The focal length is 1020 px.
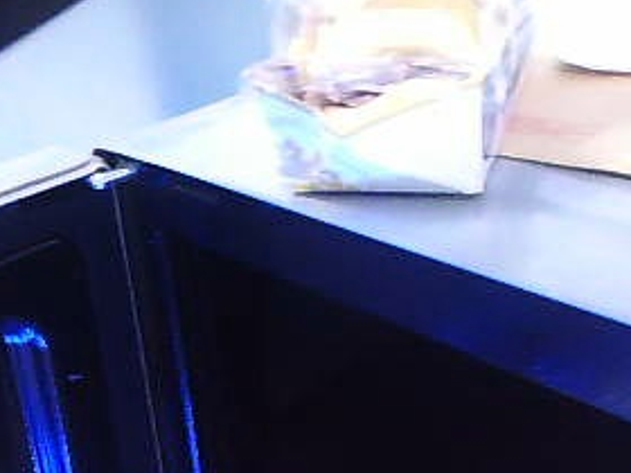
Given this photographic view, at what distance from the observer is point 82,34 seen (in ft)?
1.725

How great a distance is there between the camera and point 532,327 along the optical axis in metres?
0.247

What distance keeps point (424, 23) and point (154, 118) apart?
32.2 cm

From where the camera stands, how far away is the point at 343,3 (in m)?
0.290

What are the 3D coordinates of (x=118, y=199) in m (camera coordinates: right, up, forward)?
(-0.067, 0.013, 0.345)

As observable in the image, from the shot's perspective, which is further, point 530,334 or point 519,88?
point 519,88

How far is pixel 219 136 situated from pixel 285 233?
71mm

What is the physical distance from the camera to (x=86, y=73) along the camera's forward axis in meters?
0.535

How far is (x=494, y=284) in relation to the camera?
0.250 metres

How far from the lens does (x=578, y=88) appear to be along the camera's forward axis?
366mm

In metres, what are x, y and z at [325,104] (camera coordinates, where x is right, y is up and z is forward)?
(0.003, 0.036, 0.278)

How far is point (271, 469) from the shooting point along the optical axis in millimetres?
434

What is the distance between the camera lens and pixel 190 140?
0.357 meters

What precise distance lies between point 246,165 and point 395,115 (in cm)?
7.8

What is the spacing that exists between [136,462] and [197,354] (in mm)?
45

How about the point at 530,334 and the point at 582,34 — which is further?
the point at 582,34

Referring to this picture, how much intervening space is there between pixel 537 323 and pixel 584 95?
0.139m

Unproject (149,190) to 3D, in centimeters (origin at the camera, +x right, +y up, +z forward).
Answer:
(-5.6, 1.6, 34.6)

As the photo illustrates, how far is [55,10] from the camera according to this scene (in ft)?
0.508

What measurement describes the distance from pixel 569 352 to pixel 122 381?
0.593 feet
